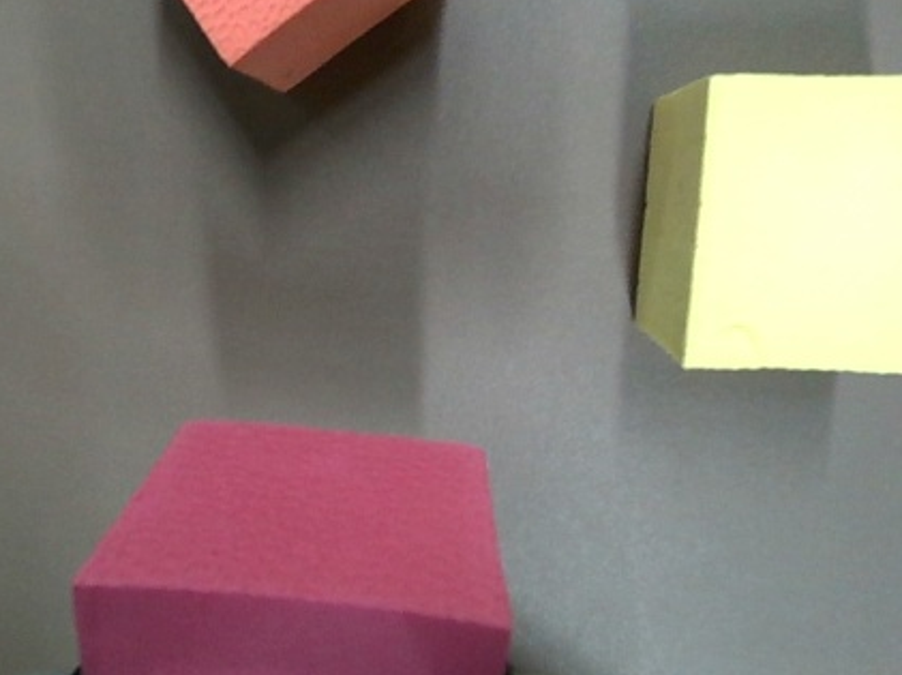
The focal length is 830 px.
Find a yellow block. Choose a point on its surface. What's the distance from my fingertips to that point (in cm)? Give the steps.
Where the fingertips would meet: at (310, 659), depth ≈ 16.4 cm
Yellow block: at (815, 230), depth ≈ 17.8 cm
Ahead = object depth − fingertip depth = 17.8 − 16.4 = 1.4 cm
Right of the fingertips ≈ 10.8 cm
Down from the fingertips ≈ -8.7 cm
Total distance = √(ahead² + right² + down²) = √(1.4² + 10.8² + (-8.7)²) = 13.9 cm
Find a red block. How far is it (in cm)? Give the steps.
Location: (292, 605)
Edges: (80, 636), (508, 636)
Span in pixels = 508 − 80 = 428 px
Physical span ≈ 5.8 cm
Depth = focal length × physical span / span in pixels = 830 × 5.8 / 428 = 11.2 cm
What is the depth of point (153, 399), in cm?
26.7
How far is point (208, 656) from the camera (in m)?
0.11
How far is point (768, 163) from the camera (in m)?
0.18
